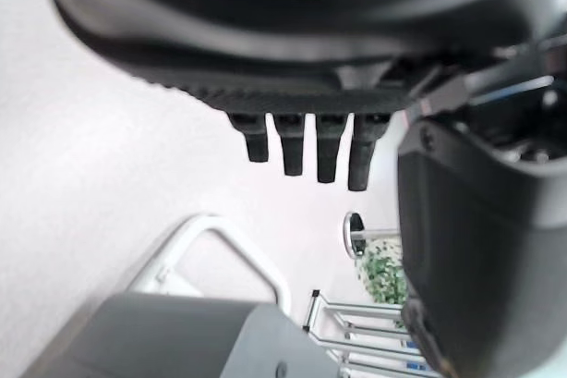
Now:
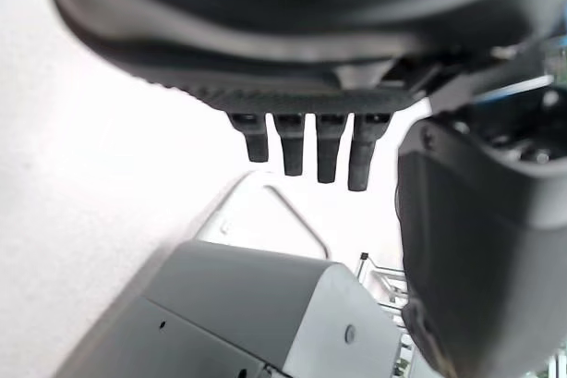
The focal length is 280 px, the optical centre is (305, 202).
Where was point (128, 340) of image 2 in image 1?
out of view
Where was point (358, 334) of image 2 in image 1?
[290, 371]
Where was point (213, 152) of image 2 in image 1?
[152, 198]
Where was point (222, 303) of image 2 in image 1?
[149, 354]
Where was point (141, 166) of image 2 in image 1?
[70, 217]
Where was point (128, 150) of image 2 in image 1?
[56, 200]
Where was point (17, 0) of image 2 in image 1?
out of view
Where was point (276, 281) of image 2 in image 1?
[205, 325]
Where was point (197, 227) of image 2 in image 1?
[130, 278]
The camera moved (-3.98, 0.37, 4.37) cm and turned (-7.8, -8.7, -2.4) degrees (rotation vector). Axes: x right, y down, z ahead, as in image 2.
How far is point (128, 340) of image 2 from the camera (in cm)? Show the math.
Match in image 1: out of view, so can't triangulate
Depth: about 41.0 cm
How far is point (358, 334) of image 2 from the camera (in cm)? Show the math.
Match in image 1: (290, 371)
Lens distortion: small
Corrected for the turn = (290, 371) rotated by (7.8, 8.7, 2.4) degrees = (326, 323)
Shift in x = 326 - 358 = -32 px
Pixels from centre = 326 - 305 = 21 px
Depth = (focal length * move right - pixels from centre * move ahead) / shift = (280 * (-3.98) - 21 * 4.37) / (-32) = (-1114.4 - 91.77) / (-32) = -1206.17 / (-32) = 37.7 cm
